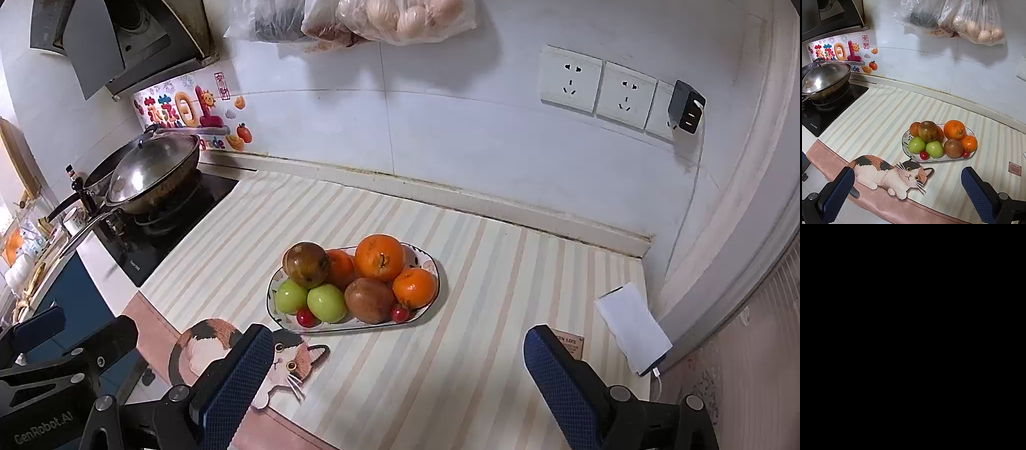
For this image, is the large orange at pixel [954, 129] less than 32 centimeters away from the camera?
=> No
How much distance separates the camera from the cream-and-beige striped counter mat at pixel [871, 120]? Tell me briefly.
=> Roughly 56.9 centimeters.
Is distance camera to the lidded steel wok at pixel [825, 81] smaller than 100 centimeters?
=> Yes
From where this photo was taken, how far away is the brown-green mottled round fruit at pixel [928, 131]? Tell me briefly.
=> The depth is 39.9 centimeters.
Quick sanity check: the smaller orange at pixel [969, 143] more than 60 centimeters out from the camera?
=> No
